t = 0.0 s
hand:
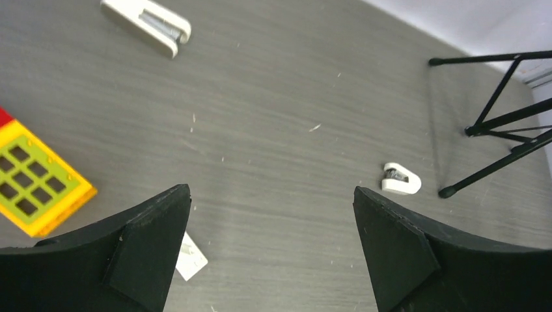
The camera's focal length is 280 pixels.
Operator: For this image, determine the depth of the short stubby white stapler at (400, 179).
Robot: 45.7 centimetres
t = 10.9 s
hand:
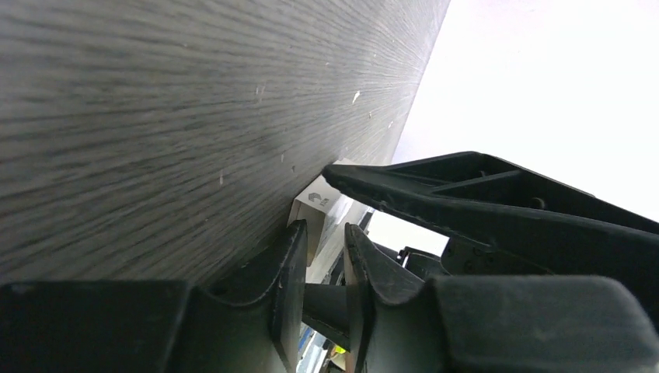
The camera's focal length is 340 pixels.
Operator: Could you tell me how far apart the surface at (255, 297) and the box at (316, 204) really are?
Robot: 8.1 centimetres
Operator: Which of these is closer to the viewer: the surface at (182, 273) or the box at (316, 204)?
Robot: the surface at (182, 273)
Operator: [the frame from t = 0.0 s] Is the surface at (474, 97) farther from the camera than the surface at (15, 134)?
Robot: yes
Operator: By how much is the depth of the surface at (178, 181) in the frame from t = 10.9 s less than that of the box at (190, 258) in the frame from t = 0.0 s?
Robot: 24.8 centimetres
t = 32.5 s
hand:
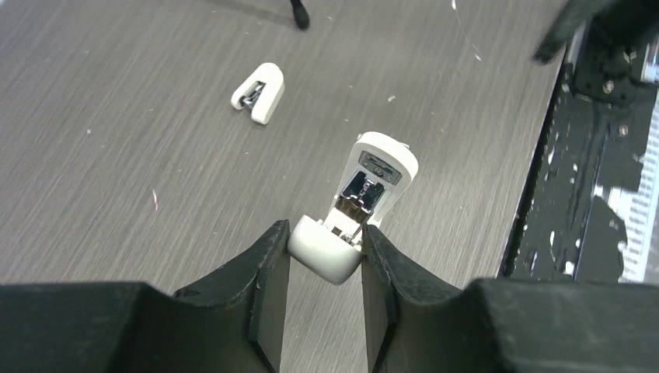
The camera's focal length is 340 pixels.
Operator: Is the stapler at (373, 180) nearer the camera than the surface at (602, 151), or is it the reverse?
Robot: the stapler at (373, 180)
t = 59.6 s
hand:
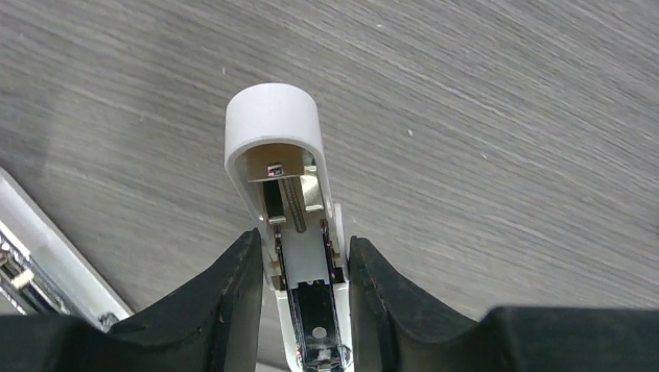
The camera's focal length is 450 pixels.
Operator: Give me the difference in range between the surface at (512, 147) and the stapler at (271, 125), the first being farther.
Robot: 14.6 centimetres
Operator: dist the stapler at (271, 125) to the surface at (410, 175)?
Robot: 14.6 centimetres
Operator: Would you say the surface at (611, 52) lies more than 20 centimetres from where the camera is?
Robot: yes
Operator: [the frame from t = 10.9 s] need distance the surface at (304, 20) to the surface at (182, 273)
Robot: 7.2 centimetres
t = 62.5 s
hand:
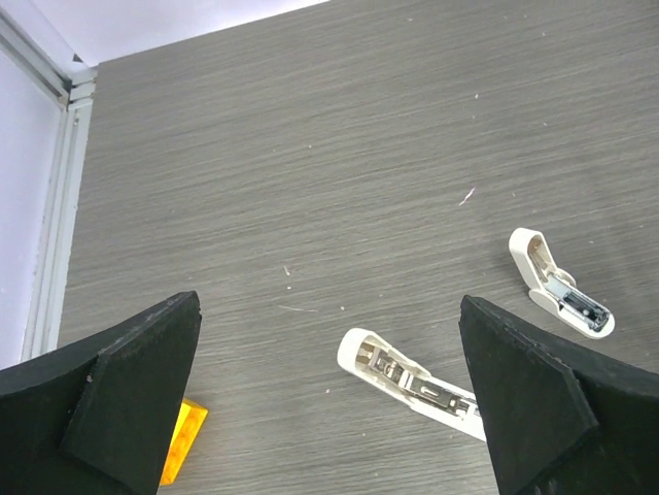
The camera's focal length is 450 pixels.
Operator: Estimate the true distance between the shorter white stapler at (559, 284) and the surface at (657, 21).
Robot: 33.6 centimetres
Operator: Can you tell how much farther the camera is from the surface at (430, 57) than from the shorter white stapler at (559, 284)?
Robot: 15.5 centimetres
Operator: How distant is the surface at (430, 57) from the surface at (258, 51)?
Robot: 21.7 centimetres
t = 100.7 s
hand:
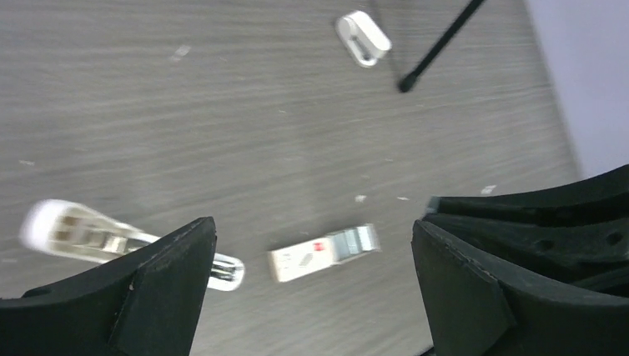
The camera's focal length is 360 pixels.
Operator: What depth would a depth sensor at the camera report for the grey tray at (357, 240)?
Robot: 38.8 centimetres
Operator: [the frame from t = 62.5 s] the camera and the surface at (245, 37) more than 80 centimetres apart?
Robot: no
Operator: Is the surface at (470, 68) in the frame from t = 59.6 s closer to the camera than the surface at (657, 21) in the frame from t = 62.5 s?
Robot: yes
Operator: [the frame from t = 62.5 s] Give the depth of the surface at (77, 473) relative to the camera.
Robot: 8.0 centimetres
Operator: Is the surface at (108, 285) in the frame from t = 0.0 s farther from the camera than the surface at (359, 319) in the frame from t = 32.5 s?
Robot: no
